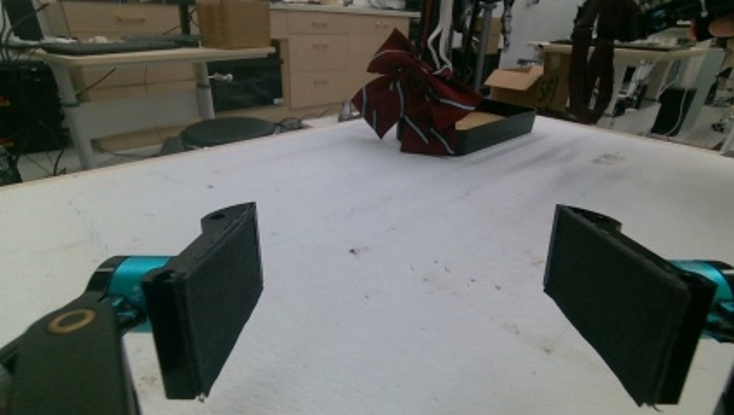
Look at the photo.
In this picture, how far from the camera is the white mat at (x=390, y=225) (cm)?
The camera is 27.1 cm from the white mat at (x=390, y=225).
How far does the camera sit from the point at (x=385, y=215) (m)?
That's 0.285 m.
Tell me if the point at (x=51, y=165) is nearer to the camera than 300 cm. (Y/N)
Y
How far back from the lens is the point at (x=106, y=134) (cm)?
Around 158.5 cm.
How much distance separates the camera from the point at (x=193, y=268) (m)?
It's about 0.067 m away.
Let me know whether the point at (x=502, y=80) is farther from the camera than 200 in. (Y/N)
N
